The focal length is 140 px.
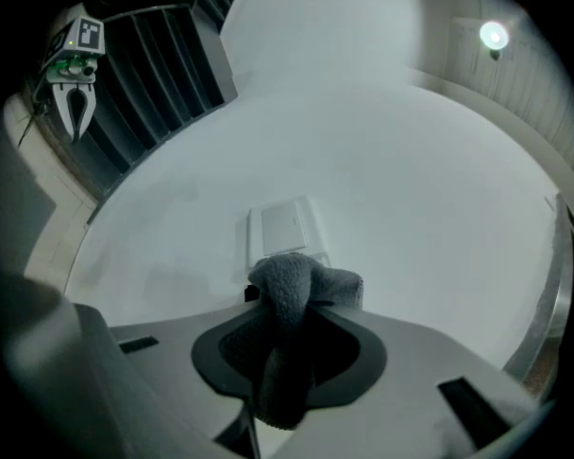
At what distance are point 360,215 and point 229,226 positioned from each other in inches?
5.96

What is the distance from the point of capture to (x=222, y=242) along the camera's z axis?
0.16 metres

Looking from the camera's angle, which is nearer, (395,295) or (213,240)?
(395,295)

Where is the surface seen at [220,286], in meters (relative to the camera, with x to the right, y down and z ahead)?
(-0.068, 0.058, 0.132)

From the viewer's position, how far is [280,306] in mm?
86

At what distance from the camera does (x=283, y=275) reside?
9.1cm

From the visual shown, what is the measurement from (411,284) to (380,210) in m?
0.08

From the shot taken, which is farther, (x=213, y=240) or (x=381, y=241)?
(x=213, y=240)

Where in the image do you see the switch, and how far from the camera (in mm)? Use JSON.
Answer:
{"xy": [284, 227], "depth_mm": 146}

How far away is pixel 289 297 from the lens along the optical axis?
0.09 m

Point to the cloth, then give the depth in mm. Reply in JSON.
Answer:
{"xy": [288, 303], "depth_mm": 86}

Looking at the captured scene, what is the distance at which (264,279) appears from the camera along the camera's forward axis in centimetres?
9.4

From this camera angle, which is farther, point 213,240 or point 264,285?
point 213,240

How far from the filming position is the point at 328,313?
77 mm

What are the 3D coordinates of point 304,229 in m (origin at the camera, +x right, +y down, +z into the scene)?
(0.017, 0.000, 0.140)

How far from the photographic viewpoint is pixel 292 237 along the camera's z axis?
0.14m

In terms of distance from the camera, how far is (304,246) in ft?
0.43

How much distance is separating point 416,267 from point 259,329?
5.34 inches

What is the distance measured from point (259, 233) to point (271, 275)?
66 millimetres
